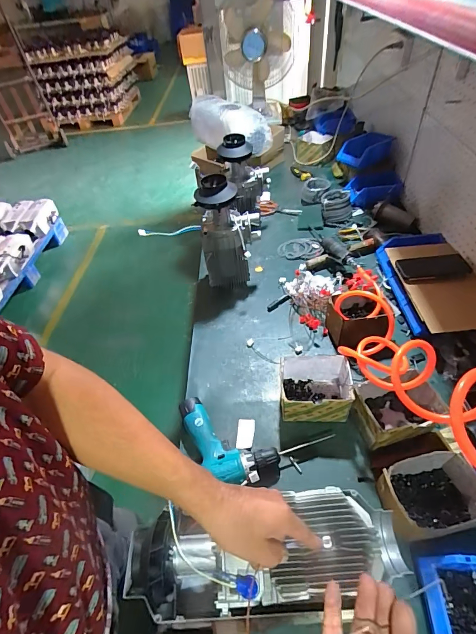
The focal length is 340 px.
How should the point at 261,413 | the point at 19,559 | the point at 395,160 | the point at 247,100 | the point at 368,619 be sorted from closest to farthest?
1. the point at 19,559
2. the point at 368,619
3. the point at 261,413
4. the point at 395,160
5. the point at 247,100

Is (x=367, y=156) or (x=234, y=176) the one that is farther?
(x=367, y=156)

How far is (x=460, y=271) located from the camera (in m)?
0.90

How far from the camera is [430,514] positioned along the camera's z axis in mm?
600

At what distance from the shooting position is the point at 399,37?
1105 millimetres

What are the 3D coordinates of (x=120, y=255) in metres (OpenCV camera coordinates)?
(-0.797, -0.413, 2.318)

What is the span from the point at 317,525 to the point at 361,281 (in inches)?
23.75

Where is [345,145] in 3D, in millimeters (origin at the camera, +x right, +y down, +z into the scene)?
(420, -670, 1335)

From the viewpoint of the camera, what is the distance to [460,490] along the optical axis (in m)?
0.60

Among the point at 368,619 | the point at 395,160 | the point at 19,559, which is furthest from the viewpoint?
the point at 395,160

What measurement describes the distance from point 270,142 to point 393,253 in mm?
673

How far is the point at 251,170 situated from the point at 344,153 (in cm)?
48.7

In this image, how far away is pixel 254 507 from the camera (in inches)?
15.70

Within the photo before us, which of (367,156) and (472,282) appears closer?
(472,282)

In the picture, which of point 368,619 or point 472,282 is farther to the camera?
point 472,282

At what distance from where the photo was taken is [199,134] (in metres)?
1.44

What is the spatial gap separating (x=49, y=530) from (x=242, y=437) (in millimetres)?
518

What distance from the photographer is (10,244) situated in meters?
2.02

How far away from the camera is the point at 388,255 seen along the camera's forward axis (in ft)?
3.35

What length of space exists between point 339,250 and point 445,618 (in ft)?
2.66

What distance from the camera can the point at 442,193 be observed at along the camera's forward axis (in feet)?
3.53

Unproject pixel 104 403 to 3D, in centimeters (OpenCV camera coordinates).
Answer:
(-15.1, 9.8, 38.9)

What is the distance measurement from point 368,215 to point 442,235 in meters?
0.28
